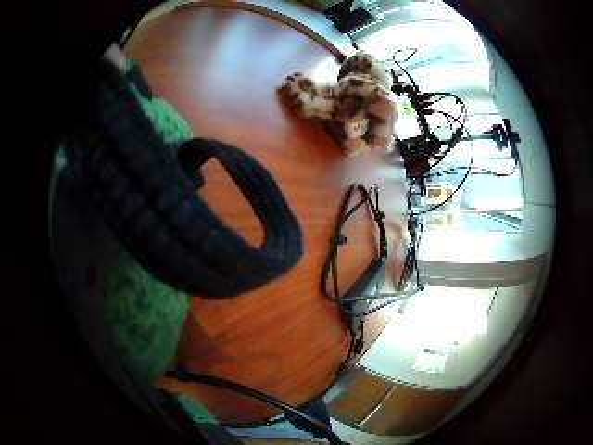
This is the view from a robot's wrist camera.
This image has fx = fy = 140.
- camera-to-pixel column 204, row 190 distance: 6.5 centimeters
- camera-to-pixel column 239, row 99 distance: 7.7 centimeters
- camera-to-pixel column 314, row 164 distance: 11.9 centimeters
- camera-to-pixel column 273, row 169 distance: 9.4 centimeters
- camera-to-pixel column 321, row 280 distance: 12.1 centimeters
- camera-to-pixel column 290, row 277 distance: 10.0 centimeters
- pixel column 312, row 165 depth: 11.8 centimeters
